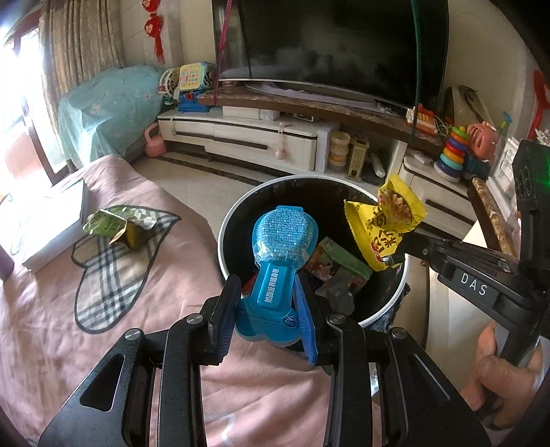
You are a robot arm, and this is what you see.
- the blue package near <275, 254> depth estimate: 125 mm
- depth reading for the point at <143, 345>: 62 mm
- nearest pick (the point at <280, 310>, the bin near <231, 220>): the point at <280, 310>
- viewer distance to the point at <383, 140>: 974 mm
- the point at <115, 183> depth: 338 mm
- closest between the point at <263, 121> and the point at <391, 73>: the point at <391, 73>
